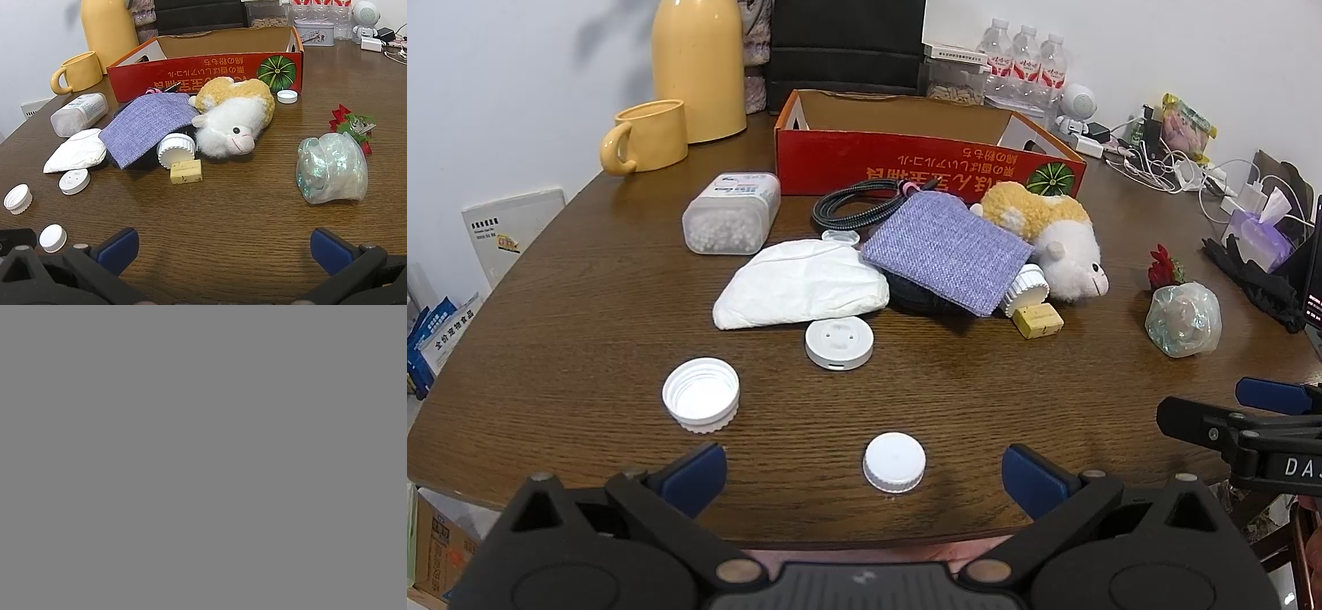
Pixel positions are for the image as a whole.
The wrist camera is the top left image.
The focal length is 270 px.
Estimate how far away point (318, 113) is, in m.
0.35
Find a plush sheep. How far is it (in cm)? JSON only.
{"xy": [230, 125], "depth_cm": 26.2}
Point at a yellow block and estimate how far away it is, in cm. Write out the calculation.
Location: (186, 171)
Edge pixels: (169, 175), (202, 169)
Span in the image = sqrt((202 - 169)^2 + (175 - 169)^2) = 34 px
Actual span ≈ 3.3 cm
Distance = focal length * actual span / span in the image = 270 * 3.3 / 34 = 26.2 cm
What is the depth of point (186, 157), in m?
0.27
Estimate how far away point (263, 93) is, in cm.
29.4
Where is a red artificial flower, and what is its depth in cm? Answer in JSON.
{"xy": [353, 125], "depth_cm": 25.1}
